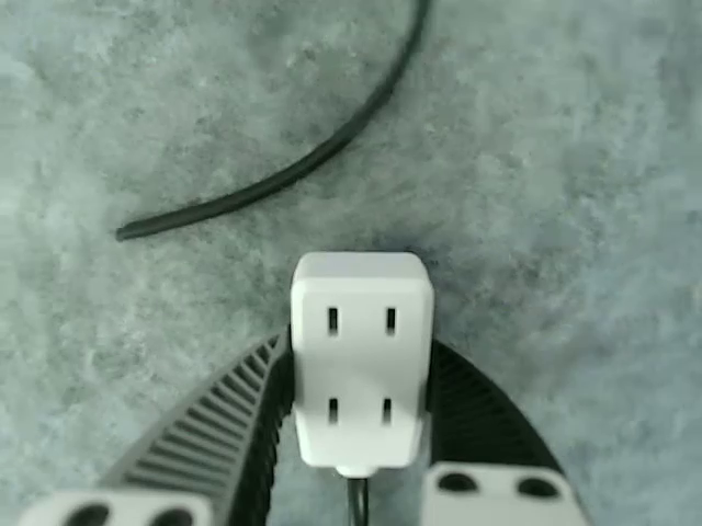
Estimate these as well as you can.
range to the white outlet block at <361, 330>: 10.5 cm
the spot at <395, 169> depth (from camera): 12.1 cm
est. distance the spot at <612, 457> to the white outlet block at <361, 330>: 8.2 cm
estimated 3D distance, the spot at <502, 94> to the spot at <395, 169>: 3.0 cm
